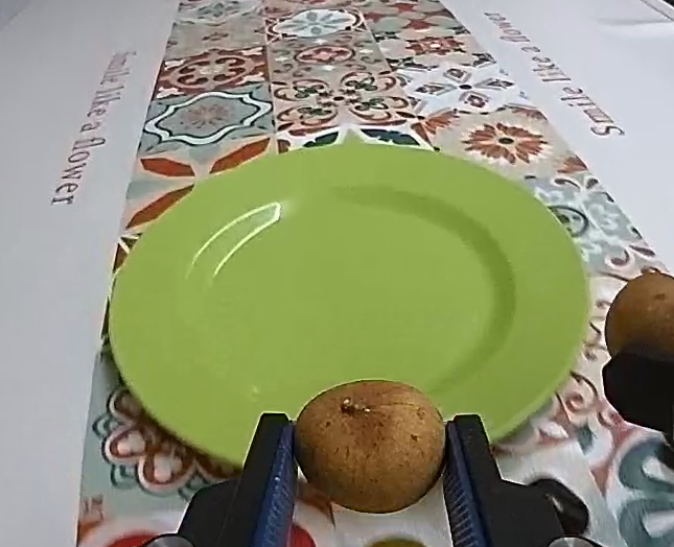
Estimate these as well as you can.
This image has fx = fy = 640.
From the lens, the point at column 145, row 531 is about 21.8 centimeters away.
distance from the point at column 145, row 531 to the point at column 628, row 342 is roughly 17.9 centimeters
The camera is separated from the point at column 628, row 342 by 13.6 centimeters.
